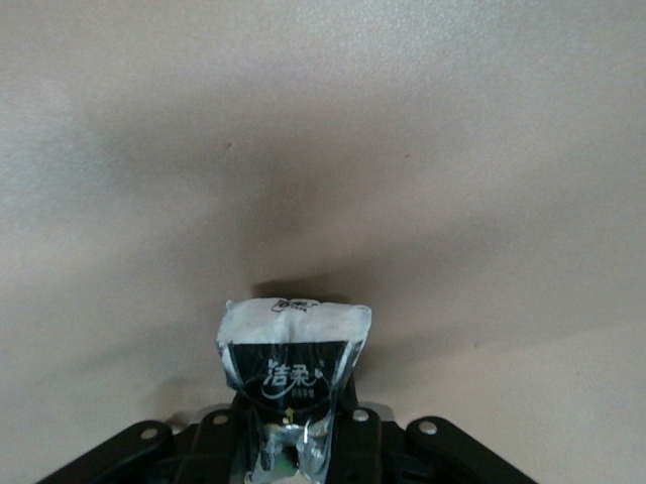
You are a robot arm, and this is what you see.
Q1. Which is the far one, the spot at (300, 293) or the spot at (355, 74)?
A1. The spot at (300, 293).

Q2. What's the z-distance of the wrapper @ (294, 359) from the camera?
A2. Approx. 11.8 cm.

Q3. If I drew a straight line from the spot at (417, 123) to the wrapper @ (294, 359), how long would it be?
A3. Approx. 8.5 cm.

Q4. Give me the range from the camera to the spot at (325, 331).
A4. Approx. 12.1 cm.

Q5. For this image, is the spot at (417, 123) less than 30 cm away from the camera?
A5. Yep.

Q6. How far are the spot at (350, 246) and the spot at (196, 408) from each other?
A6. Approx. 10.7 cm.

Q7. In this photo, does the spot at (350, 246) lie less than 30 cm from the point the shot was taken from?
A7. Yep.

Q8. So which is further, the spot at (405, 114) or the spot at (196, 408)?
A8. The spot at (196, 408).

